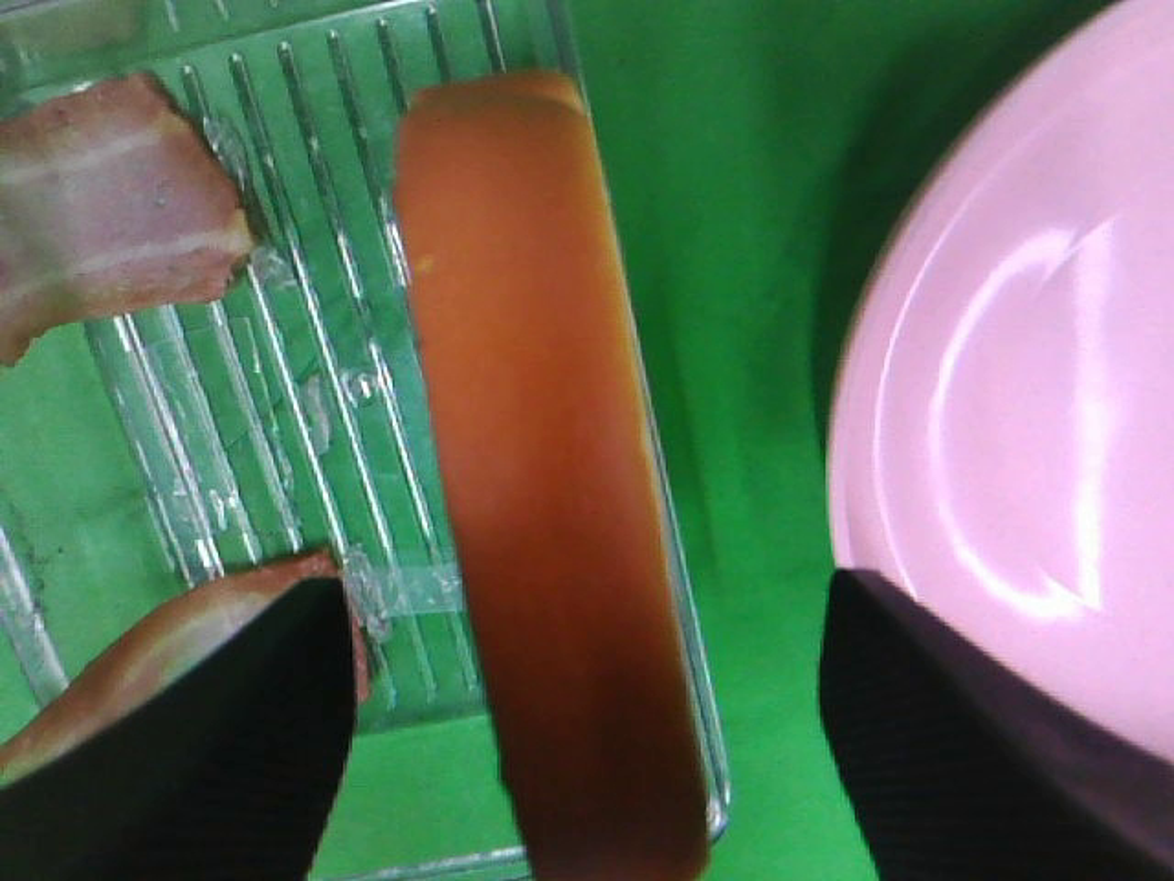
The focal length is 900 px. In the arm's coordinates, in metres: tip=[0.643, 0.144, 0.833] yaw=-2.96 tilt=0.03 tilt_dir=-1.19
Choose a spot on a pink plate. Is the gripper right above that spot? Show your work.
Pink plate: pixel (1000, 467)
Where the gripper would land: (579, 396)
Error right in the image: about 0.098 m
Error up in the image: about -0.012 m
Image right, in the arm's axes = (cos(yaw), sin(yaw)) = (cos(-2.96), sin(-2.96)) = (-0.984, -0.181)
Image up, in the arm's axes = (-sin(yaw), cos(yaw)) = (0.181, -0.984)
Move = error right * image right + error up * image up = 0.098 * (-0.984, -0.181) + (-0.012) * (0.181, -0.984) = (-0.099, -0.006) m
Target = tip + move = (0.643, 0.144) + (-0.099, -0.006) = (0.544, 0.138) m
Distance to move = sqrt((-0.099)^2 + (-0.006)^2) = 0.099 m
Lined up (within 0.02 m)? 0.099 >= 0.02, so no
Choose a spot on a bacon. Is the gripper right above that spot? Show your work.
Bacon: pixel (120, 206)
Where the gripper would land: (579, 396)
Error right in the image: about -0.102 m
Error up in the image: about 0.042 m
Image right, in the arm's axes = (cos(yaw), sin(yaw)) = (cos(-2.96), sin(-2.96)) = (-0.984, -0.181)
Image up, in the arm's axes = (-sin(yaw), cos(yaw)) = (0.181, -0.984)
Move = error right * image right + error up * image up = -0.102 * (-0.984, -0.181) + 0.042 * (0.181, -0.984) = (0.108, -0.023) m
Target = tip + move = (0.643, 0.144) + (0.108, -0.023) = (0.751, 0.121) m
Distance to move = sqrt(0.108^2 + (-0.023)^2) = 0.110 m
Lined up (within 0.02 m)? 0.110 >= 0.02, so no
